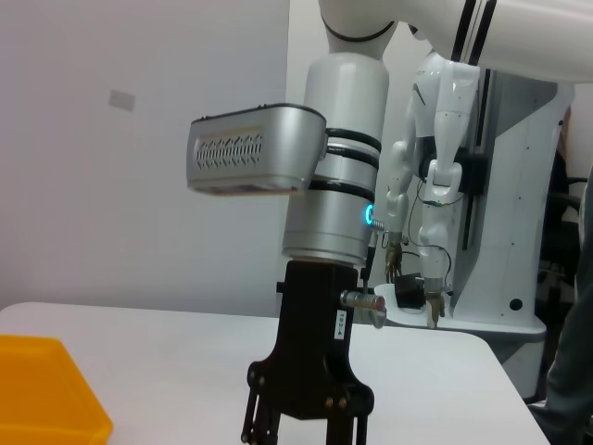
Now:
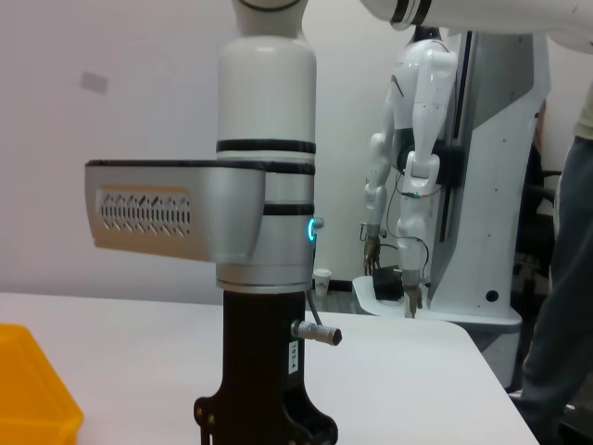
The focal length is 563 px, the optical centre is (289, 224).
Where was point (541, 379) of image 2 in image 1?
[566, 390]
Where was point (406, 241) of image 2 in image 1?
[428, 249]
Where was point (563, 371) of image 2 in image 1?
[588, 381]
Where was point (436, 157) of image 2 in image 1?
[459, 165]
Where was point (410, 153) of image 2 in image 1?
[432, 161]
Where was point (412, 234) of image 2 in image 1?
[434, 242]
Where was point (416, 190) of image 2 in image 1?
[438, 198]
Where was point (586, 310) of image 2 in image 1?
out of view
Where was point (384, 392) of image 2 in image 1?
[404, 405]
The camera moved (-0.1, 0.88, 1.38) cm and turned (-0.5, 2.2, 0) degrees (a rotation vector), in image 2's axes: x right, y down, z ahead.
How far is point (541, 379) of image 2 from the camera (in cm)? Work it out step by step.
Same point in image 1: (566, 390)
Lens distortion: small
With the camera's turn undone = (566, 390) rotated by (0.5, -2.2, 0) degrees = (539, 382)
Parallax in y = 382 - 379 = 3 px, too small to triangulate
Estimated depth ~ 150.7 cm
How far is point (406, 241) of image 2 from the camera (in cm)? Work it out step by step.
Same point in image 1: (428, 249)
Lens distortion: small
With the camera's turn undone = (428, 249) rotated by (0.5, -2.2, 0) degrees = (405, 244)
Parallax in y = 244 - 241 = 3 px, too small to triangulate
Estimated depth ~ 180.1 cm
